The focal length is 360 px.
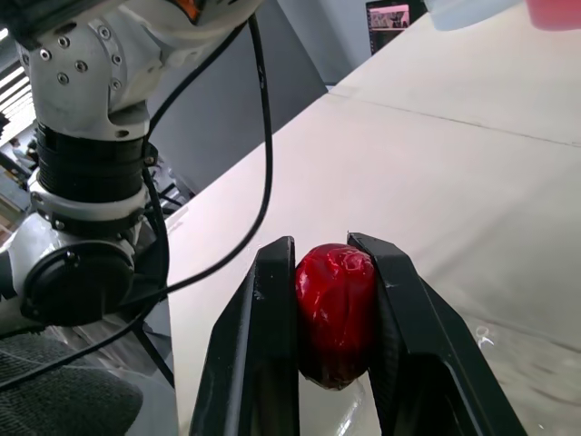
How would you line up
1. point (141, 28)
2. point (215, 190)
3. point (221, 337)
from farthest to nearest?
point (215, 190)
point (141, 28)
point (221, 337)

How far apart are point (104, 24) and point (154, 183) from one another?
122mm

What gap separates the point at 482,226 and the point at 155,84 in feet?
0.800

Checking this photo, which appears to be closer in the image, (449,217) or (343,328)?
(343,328)

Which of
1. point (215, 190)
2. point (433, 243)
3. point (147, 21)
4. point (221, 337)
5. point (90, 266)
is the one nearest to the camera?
point (221, 337)

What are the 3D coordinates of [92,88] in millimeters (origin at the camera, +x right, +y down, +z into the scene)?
(-100, -65, 177)

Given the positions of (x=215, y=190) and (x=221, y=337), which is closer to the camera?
(x=221, y=337)

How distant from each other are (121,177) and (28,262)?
7.6 cm

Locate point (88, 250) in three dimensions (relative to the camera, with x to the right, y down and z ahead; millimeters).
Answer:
(-125, 20, 220)

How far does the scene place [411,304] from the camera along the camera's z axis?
63 mm

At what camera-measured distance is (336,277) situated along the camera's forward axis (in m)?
0.069

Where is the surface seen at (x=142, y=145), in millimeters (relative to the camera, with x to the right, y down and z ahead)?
(-91, -44, 218)

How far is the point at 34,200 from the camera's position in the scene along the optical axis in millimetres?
211

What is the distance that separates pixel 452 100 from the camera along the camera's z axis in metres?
0.417

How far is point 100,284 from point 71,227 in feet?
0.134

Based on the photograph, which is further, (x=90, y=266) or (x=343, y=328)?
(x=90, y=266)

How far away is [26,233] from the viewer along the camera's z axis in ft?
0.727

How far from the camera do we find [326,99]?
0.665 meters

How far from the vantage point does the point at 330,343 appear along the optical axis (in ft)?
0.218

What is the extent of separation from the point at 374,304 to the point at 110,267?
206mm

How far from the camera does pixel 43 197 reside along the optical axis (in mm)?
207

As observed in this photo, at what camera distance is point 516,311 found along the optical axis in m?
0.207
